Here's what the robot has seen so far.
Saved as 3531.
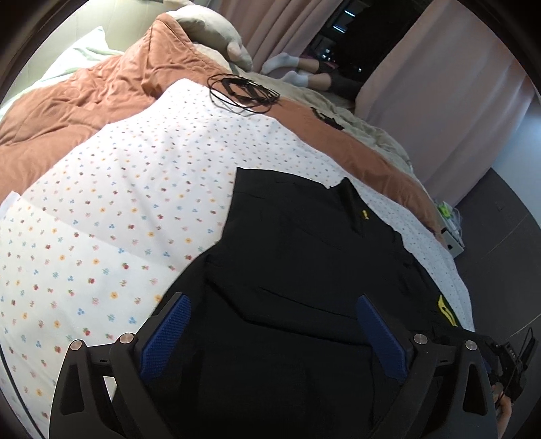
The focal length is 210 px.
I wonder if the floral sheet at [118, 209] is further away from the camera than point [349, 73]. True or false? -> false
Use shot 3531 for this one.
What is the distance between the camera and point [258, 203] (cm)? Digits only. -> 30.0
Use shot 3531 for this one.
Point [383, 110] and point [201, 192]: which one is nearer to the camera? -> point [201, 192]
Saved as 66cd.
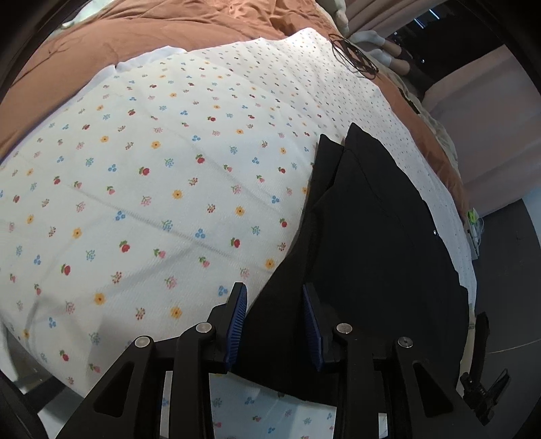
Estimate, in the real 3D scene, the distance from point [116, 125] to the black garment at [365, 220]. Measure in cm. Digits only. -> 24.5
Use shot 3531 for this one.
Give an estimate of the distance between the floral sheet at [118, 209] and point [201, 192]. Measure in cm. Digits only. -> 12.6
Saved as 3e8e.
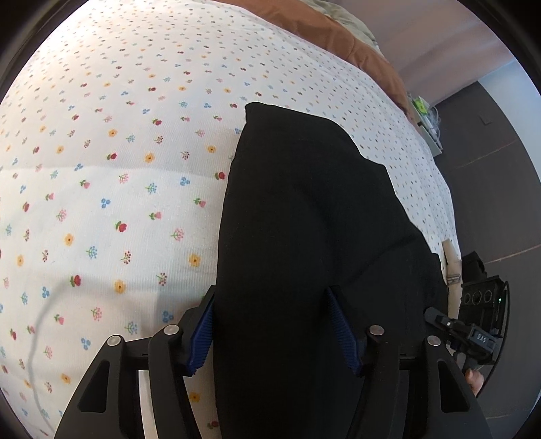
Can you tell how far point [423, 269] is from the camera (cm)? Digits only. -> 22.6
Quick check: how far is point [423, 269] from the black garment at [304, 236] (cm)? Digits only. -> 21.8
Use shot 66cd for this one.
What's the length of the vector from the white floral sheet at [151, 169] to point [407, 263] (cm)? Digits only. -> 28.7
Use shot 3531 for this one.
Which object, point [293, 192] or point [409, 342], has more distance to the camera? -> point [293, 192]
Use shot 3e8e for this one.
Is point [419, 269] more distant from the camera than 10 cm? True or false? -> true
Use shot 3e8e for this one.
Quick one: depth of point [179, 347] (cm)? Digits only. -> 6.7
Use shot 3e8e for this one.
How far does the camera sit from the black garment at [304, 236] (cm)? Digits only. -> 12.5
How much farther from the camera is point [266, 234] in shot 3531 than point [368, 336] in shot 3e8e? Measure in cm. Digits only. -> 19.9
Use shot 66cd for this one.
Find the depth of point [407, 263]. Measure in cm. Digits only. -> 22.3
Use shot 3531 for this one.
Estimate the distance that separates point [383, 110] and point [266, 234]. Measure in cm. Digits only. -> 135.7
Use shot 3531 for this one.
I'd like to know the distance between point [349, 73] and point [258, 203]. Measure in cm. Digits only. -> 142.8
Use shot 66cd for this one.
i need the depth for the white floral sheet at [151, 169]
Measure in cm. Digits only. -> 12.1
